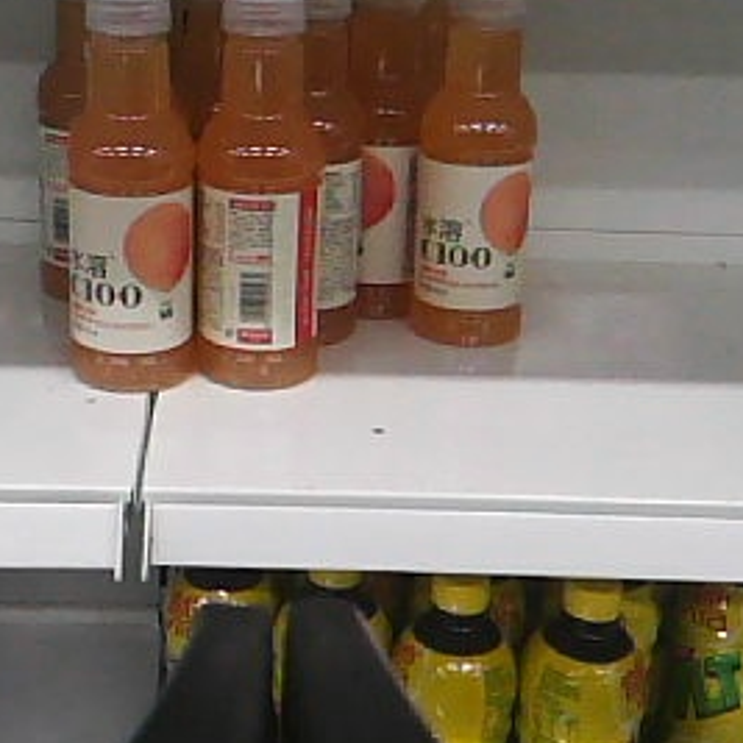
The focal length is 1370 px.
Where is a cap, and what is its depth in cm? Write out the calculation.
Location: (260, 12)
Edges: (224, 11), (304, 11)
Size in the image = 304 - 224 = 80 px
Actual size ≈ 3.8 cm
Distance from the camera = focal length · actual size / size in the image = 1370 · 3.8 / 80 = 65.1 cm
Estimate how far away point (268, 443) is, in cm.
64.9
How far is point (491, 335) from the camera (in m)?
0.77
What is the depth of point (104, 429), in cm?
65.9
